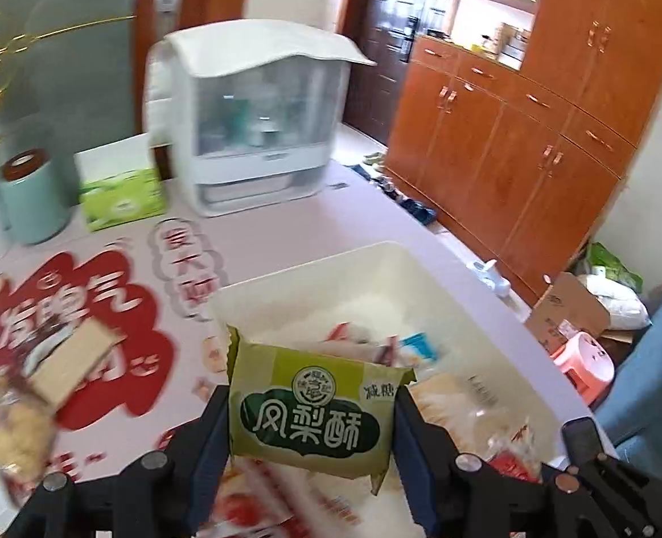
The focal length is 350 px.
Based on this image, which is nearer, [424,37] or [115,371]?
[115,371]

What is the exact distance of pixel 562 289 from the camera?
4.286 ft

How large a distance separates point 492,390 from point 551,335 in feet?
4.53

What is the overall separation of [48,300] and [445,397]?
49.9 centimetres

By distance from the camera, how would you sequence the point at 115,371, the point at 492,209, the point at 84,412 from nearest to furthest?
1. the point at 84,412
2. the point at 115,371
3. the point at 492,209

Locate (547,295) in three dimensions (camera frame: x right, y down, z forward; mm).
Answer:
(995, 92, 1381)

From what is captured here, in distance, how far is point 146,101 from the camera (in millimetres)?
457

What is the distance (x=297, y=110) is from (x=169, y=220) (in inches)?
10.41

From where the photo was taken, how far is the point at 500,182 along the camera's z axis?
166.7 cm

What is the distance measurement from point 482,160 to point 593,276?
83.3 cm

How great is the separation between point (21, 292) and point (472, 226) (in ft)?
6.57

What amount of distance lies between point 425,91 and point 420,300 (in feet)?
6.14

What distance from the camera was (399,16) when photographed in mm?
2293

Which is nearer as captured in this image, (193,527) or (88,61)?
(193,527)

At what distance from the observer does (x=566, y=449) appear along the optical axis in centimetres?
33.4

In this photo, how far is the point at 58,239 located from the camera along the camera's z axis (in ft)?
1.44

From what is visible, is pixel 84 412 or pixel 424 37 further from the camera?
pixel 424 37

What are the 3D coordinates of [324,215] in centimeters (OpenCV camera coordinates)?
(-1.0, -9.1, 59.2)

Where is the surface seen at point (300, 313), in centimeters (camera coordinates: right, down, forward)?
(-3.5, 5.1, 40.1)

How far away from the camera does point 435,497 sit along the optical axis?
0.07 metres

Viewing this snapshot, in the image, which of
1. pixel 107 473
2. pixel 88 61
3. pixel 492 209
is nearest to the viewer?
pixel 107 473

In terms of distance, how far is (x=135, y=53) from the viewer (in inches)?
17.34

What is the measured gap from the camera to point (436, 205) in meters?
2.07
